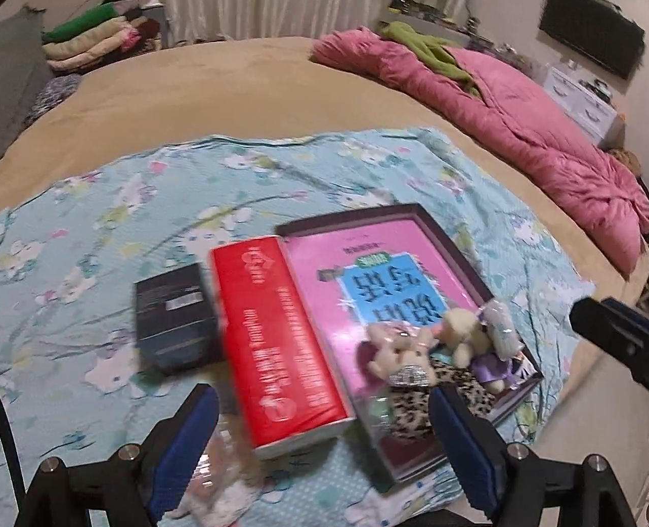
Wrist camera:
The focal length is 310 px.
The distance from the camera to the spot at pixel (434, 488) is 23 centimetres.
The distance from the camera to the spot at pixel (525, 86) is 84 centimetres.
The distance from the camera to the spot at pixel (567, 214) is 61 centimetres.
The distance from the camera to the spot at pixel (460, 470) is 7 centimetres.
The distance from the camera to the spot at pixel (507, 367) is 25 centimetres.
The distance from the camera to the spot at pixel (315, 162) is 54 centimetres.
